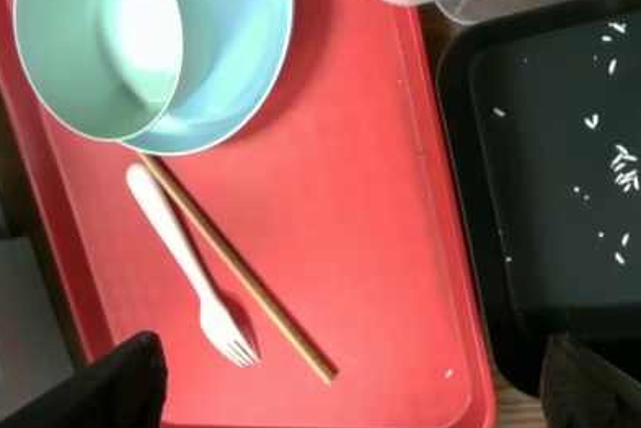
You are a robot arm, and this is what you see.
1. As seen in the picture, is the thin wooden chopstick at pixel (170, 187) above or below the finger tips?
In the picture, the thin wooden chopstick at pixel (170, 187) is above the finger tips.
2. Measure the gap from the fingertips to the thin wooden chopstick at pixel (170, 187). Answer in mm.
The fingertips are 280 mm from the thin wooden chopstick at pixel (170, 187).
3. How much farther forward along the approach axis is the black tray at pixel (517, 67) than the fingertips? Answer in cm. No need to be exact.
Estimated 19 cm.
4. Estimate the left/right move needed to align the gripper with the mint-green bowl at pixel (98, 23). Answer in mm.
It comes to 165 mm left.
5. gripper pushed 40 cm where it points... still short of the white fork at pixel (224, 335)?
no
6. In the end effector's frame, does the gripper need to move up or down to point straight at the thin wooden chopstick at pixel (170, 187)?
For pointing at the thin wooden chopstick at pixel (170, 187), the required vertical shift in the end effector's frame is down.
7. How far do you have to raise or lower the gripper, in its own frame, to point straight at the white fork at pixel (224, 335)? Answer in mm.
The gripper's vertical error to the white fork at pixel (224, 335), expressed in its own frame, is 181 mm down.
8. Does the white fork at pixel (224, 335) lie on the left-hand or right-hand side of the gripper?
I'd say left.
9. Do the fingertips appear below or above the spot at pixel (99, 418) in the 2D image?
In the 2D image, the fingertips are above the spot at pixel (99, 418).
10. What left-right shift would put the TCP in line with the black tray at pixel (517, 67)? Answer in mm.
For the black tray at pixel (517, 67): 82 mm right.
